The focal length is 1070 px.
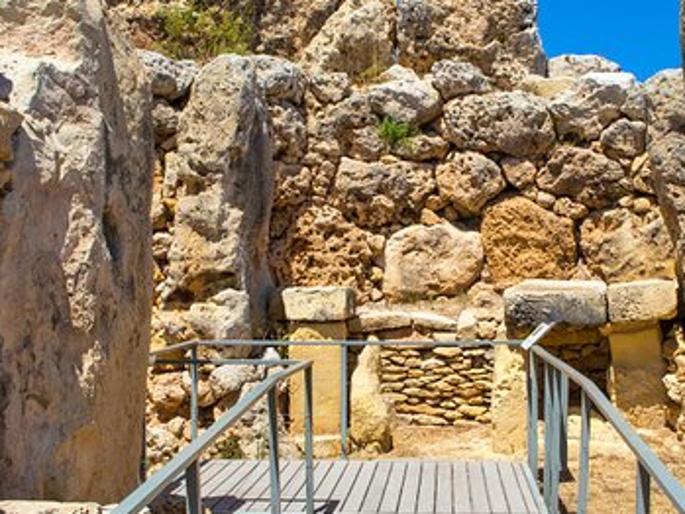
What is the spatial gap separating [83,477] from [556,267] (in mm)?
6194

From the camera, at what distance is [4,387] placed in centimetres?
368

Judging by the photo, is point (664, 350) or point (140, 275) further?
point (664, 350)

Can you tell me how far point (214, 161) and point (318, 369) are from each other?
1.86 metres

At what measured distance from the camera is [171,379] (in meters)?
8.41

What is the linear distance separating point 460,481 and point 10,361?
3.27 meters

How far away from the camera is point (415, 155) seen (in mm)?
9700

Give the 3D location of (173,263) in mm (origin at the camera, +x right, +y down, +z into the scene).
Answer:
(-1326, 49, 8615)

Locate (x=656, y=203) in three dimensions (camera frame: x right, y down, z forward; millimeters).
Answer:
(2766, -473, 9277)

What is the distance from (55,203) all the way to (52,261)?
9.0 inches

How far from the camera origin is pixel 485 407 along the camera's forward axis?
9.26 m

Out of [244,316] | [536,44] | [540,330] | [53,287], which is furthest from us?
[536,44]

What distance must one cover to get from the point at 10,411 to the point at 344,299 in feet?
17.6

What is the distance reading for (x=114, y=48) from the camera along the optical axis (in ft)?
15.3

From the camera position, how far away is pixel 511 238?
962cm

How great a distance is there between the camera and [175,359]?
7.99m

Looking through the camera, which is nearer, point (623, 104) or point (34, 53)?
point (34, 53)

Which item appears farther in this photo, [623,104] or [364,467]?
[623,104]

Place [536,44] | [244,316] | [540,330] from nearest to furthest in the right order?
[540,330] → [244,316] → [536,44]

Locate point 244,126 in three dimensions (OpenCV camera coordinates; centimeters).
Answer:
(-78, -105, 867)

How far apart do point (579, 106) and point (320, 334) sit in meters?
3.07

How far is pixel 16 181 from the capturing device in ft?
12.6

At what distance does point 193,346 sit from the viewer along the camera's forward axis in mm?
6985
